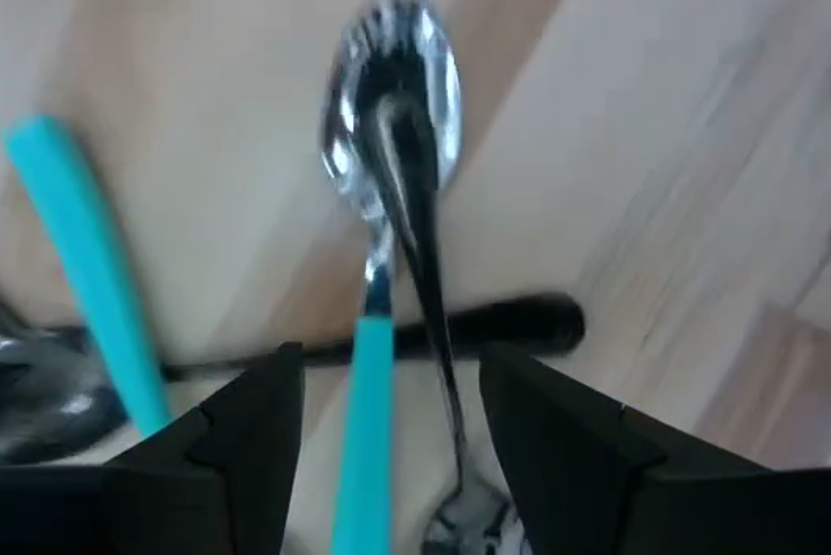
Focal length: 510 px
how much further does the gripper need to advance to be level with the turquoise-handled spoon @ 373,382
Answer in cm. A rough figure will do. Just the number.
3

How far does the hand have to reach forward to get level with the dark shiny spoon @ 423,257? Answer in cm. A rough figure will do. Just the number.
4

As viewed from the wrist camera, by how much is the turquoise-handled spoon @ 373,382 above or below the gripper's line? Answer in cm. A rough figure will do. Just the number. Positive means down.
+2

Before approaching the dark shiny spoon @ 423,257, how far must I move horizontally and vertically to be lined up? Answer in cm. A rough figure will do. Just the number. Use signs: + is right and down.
+1, -1

